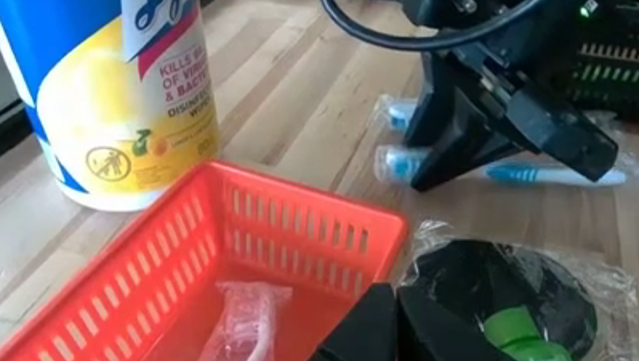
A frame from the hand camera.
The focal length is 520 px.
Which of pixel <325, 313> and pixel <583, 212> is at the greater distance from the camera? Pixel <583, 212>.
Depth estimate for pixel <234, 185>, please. ~264 mm.
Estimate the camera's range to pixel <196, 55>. ~297 mm.
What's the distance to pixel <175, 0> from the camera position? ~268 mm.
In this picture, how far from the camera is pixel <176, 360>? ~237 mm.
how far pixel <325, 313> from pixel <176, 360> ~73 mm.
